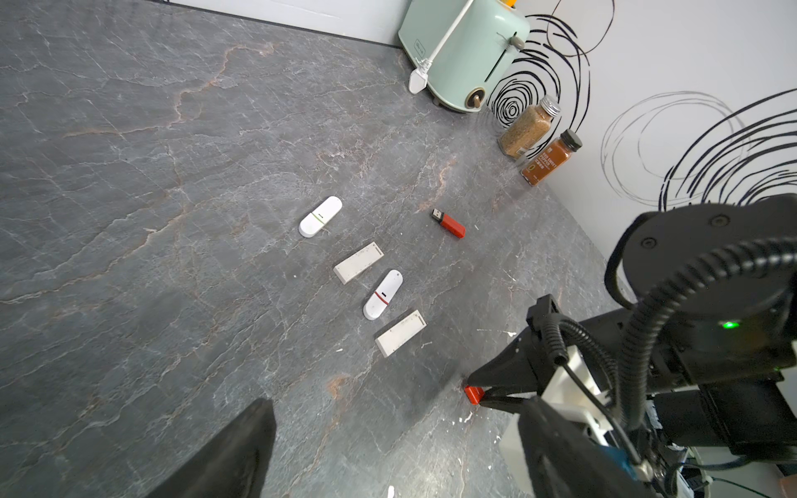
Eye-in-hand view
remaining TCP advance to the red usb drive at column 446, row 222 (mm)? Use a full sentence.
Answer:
In the gripper's forward direction, the gap from the tips to the red usb drive at column 446, row 222 measures 293 mm.
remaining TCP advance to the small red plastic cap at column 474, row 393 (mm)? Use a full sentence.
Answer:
In the gripper's forward direction, the gap from the tips to the small red plastic cap at column 474, row 393 measures 125 mm.
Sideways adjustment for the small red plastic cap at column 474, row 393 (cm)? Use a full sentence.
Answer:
Lining my fingers up with the small red plastic cap at column 474, row 393 takes a sideways move of 7.8 cm to the right.
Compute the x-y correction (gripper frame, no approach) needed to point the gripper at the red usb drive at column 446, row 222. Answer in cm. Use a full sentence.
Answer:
In the gripper's frame, pointing the fingers straight at the red usb drive at column 446, row 222 calls for a shift of 7.0 cm to the right and 5.0 cm down.
